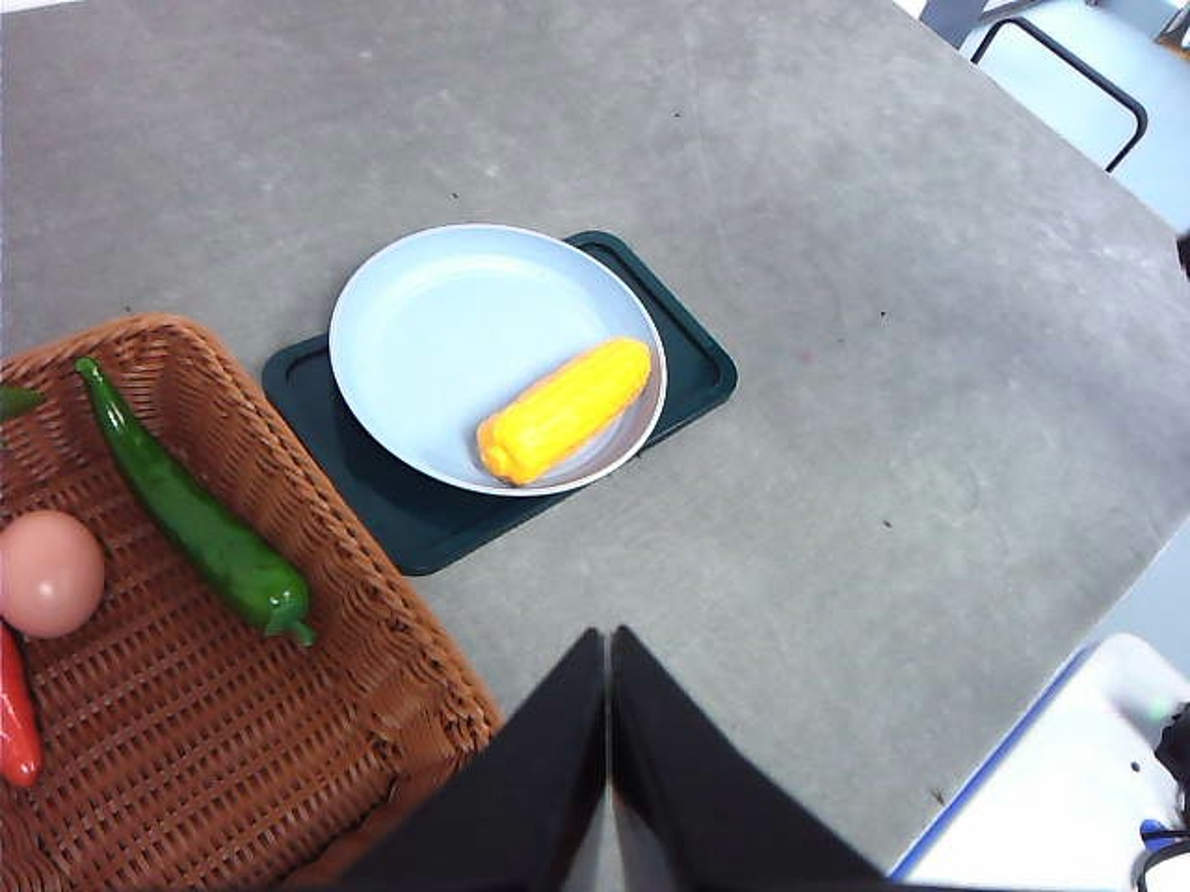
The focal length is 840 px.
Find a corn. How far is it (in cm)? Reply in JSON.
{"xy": [568, 407], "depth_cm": 50.4}
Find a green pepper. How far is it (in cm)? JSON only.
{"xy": [188, 511], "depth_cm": 40.5}
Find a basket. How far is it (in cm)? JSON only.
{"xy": [170, 746], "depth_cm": 37.1}
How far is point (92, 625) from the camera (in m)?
0.39
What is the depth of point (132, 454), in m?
0.41
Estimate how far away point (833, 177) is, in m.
0.75
